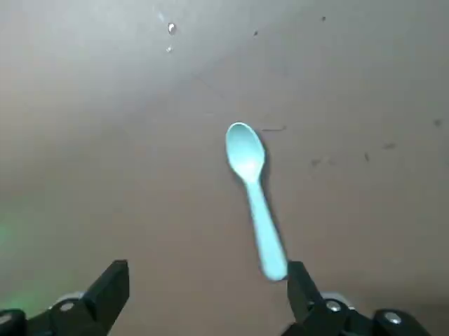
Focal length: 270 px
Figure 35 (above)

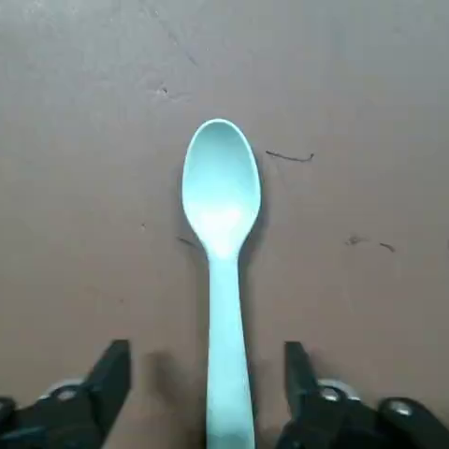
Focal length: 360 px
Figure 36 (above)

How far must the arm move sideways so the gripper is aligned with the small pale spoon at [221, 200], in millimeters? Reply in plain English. From here, 5 mm to the right.
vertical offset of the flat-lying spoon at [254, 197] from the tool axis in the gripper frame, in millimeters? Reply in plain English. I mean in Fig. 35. Just 13 mm up.
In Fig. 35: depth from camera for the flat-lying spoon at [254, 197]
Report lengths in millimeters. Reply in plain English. Estimated at 273 mm.
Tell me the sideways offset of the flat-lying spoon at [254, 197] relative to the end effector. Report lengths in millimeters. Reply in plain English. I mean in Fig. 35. 37 mm to the right, approximately.
